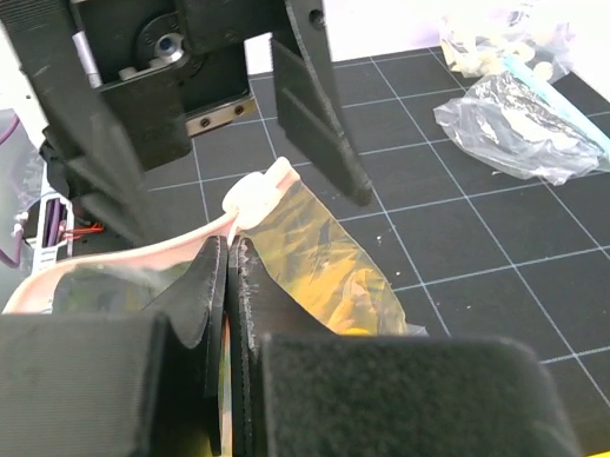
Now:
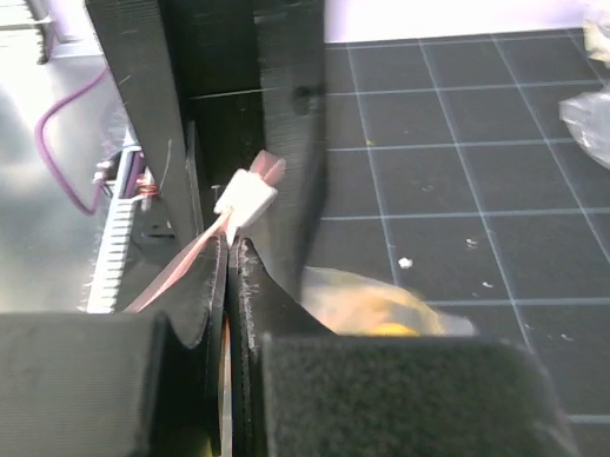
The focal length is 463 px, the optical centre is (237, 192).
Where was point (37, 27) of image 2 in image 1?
out of view
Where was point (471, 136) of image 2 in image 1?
[367, 145]
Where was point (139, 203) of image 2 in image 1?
[64, 248]
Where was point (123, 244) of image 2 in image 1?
[52, 292]
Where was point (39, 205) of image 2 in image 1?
out of view
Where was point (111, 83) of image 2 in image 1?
[20, 135]
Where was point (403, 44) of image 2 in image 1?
hidden
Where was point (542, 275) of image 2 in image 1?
[443, 257]
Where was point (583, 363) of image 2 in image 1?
[486, 326]
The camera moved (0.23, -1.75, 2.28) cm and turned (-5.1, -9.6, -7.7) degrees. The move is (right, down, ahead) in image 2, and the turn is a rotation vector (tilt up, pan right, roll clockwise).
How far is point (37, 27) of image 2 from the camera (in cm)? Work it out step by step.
In image 1: out of view, so can't triangulate
Estimated depth ~ 74.5 cm
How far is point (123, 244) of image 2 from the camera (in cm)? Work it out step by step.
In image 1: (52, 292)
Lens distortion: small
Corrected for the turn = (52, 292) rotated by (5.1, 9.6, 7.7) degrees = (130, 227)
Disparity in y = 227 - 244 = -17 px
Pixels from centre = 227 - 192 = 35 px
Depth = (focal length * move down - pixels from centre * move ahead) / disparity = (463 * (-1.75) - 35 * 2.28) / (-17) = (-810.25 - 79.8) / (-17) = -890.05 / (-17) = 52.4 cm
